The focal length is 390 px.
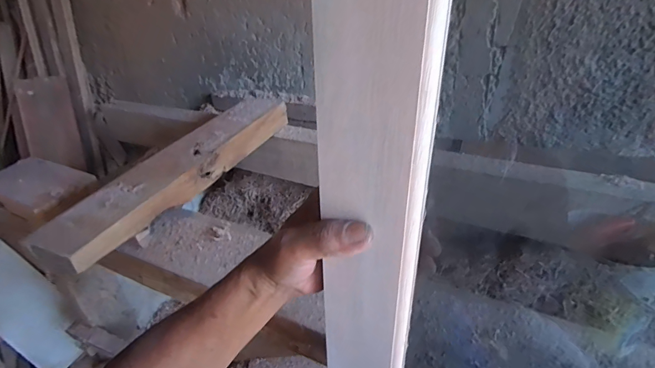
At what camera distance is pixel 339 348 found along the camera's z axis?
0.349 m

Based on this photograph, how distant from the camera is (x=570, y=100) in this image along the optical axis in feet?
2.810

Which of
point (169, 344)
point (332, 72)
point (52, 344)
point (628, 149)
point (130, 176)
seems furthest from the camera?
point (52, 344)

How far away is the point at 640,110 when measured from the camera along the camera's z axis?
0.808m

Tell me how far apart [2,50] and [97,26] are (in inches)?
15.77

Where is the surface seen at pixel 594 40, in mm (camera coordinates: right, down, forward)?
(521, -280, 786)

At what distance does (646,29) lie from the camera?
2.437 feet

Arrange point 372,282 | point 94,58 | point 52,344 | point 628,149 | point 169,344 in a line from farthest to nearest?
point 94,58 → point 52,344 → point 628,149 → point 169,344 → point 372,282

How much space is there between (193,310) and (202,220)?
36.0cm

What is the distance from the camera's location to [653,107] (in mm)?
798

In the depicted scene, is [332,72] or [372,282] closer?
[332,72]

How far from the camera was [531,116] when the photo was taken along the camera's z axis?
907 mm

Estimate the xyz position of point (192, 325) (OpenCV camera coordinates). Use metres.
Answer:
(-0.123, 0.130, 0.345)

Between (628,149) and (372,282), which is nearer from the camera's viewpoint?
(372,282)

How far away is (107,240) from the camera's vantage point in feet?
1.871

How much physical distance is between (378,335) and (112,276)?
960 mm

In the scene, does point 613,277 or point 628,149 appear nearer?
point 628,149

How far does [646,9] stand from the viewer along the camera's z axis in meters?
0.729

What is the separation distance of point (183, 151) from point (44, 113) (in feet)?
2.860

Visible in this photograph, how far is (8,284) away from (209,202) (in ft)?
2.172

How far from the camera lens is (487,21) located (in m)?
0.843

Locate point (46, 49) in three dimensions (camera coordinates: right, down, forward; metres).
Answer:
(-0.970, -0.464, 1.312)

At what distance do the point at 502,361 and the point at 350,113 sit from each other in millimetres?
351
